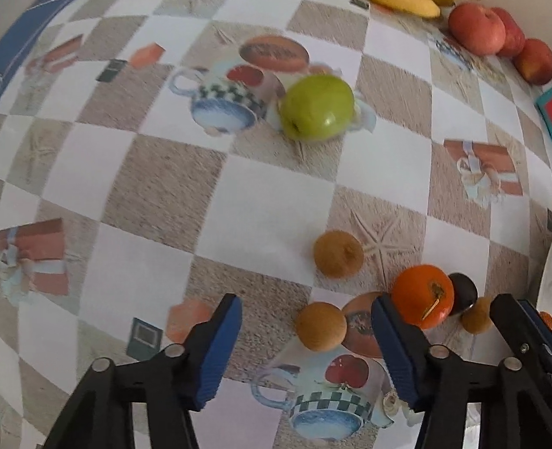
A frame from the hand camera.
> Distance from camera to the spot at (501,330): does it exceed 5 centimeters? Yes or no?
Yes.
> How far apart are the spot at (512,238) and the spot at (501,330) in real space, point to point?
11.0 centimeters.
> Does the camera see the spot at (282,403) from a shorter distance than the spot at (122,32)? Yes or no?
Yes.
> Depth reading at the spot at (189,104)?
15.7 centimeters.
